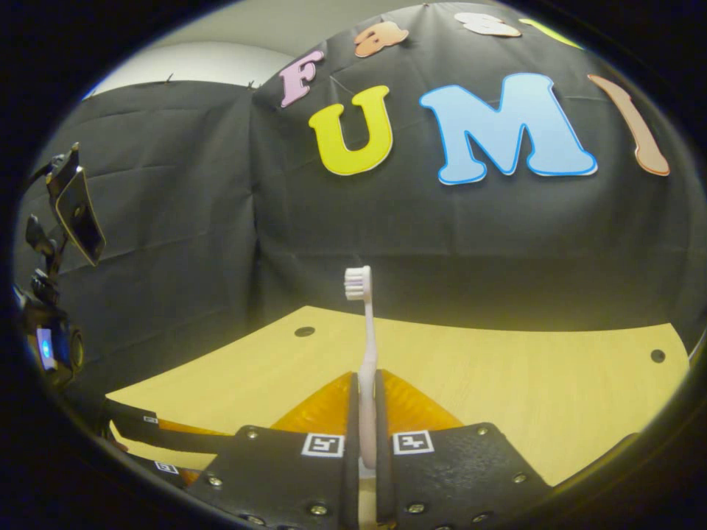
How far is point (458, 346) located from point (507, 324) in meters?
0.152

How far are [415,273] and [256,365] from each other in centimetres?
45.1

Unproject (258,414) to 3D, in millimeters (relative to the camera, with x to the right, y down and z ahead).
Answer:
(-152, 262, 277)

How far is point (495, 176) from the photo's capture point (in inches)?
15.48

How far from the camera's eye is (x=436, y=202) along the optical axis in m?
0.508

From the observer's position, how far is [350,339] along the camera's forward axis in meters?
0.505

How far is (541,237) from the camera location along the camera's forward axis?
1.163ft

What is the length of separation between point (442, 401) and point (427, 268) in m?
0.370

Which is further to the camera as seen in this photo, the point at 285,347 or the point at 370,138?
the point at 370,138

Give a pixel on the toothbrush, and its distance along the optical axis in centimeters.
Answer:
[369, 376], 12.8 centimeters

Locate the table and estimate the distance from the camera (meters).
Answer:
(519, 375), 0.271 meters

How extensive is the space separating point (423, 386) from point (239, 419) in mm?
300

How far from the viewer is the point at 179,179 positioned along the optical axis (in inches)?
28.47

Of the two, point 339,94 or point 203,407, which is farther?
point 339,94

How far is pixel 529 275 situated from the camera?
0.390 m

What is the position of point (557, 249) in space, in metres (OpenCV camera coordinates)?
(0.397, -0.038, 0.334)

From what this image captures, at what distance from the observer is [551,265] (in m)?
0.351

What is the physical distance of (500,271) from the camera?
0.437 m

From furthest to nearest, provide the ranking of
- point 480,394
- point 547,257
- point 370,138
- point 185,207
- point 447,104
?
point 185,207, point 370,138, point 447,104, point 547,257, point 480,394
